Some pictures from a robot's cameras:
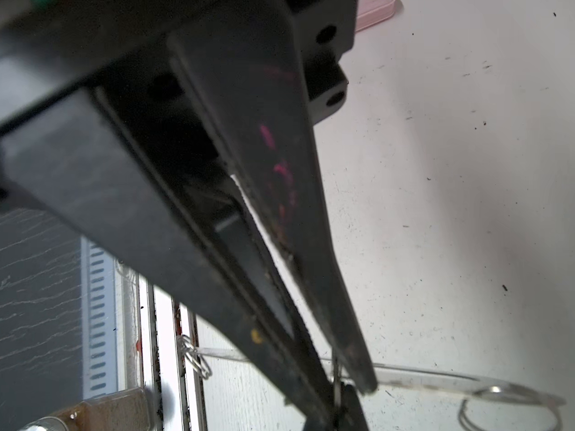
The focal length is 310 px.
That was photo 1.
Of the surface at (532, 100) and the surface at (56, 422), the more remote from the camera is the surface at (532, 100).
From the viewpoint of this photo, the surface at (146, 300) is 41.9 cm away.
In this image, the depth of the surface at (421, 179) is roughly 40.3 cm.
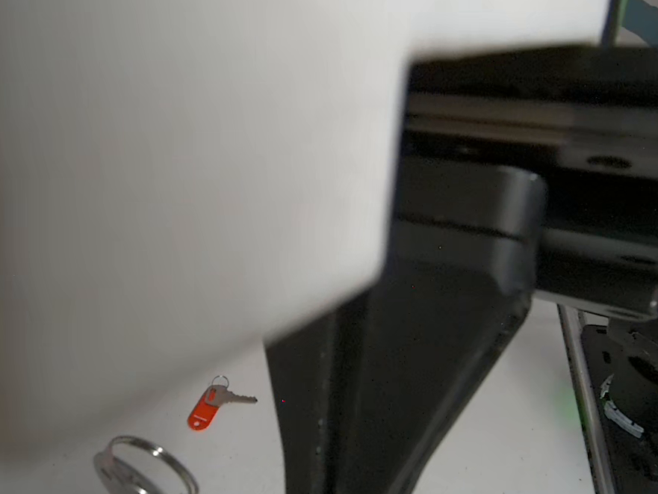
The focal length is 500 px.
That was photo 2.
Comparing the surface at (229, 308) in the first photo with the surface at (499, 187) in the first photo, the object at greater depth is the surface at (499, 187) in the first photo.
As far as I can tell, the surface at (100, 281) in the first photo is 43.8 cm from the camera.
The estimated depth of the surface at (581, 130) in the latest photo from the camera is 7.9 cm.
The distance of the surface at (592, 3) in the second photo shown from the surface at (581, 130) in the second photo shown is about 1.7 cm.
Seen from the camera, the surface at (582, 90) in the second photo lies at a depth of 7.7 cm.
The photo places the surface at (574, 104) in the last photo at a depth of 7.8 cm.
